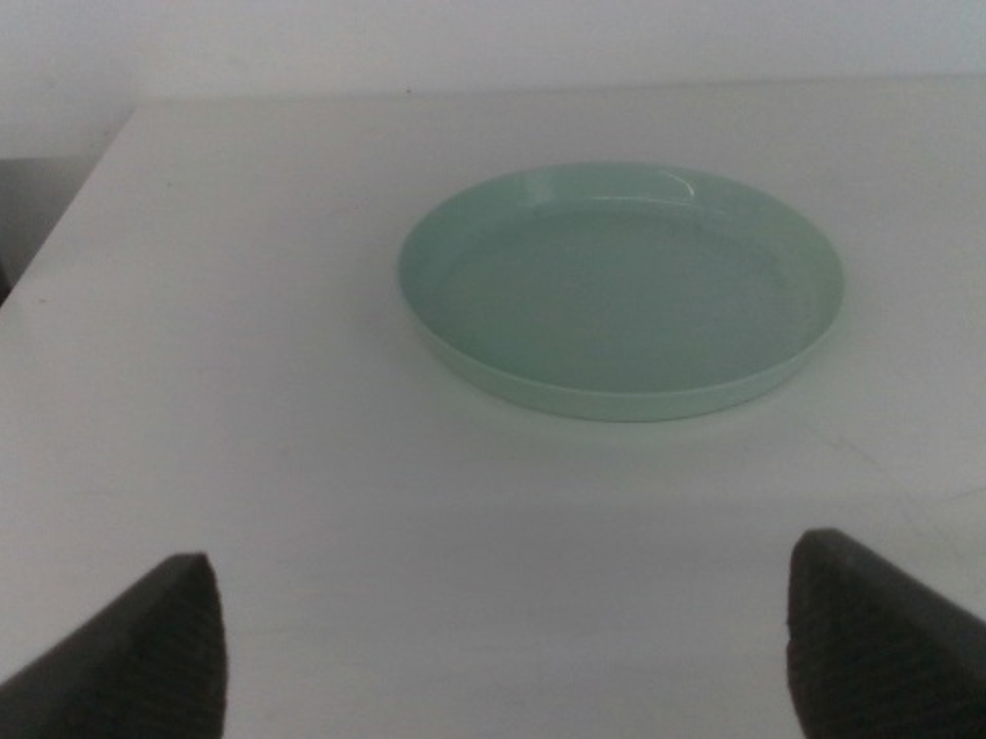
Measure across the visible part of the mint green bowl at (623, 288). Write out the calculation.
Real size ≈ 18.4 cm
Edges: (403, 292), (843, 292)
Size in the image = 843 - 403 = 440 px
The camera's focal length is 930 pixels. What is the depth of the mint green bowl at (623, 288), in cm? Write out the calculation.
Distance = focal length * real size / size in the image = 930 * 18.4 / 440 = 38.9 cm
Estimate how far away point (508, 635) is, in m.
0.271
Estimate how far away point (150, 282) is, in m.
0.433
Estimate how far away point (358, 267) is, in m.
0.439
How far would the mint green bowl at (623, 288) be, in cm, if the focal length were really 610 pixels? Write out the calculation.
Distance = focal length * real size / size in the image = 610 * 18.4 / 440 = 25.5 cm
